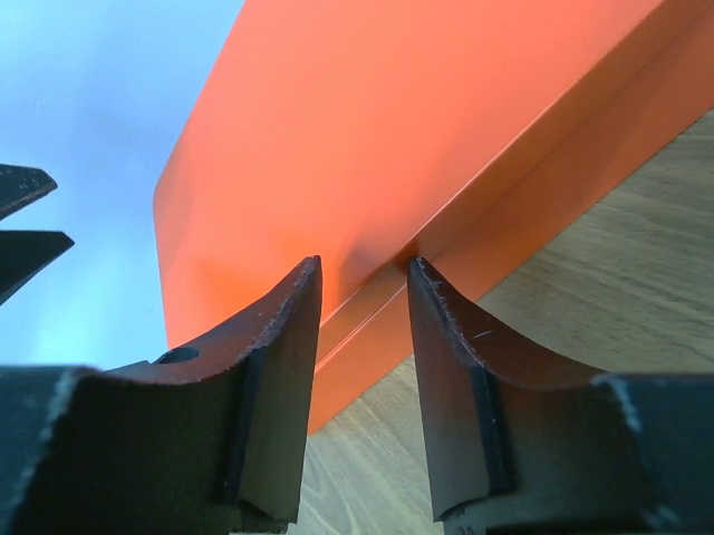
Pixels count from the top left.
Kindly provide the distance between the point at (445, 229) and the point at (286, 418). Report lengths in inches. 3.0in
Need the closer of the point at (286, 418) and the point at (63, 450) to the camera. the point at (63, 450)
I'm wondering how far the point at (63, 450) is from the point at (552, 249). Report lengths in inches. 7.2in
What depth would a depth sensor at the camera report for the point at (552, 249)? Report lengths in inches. 7.2in
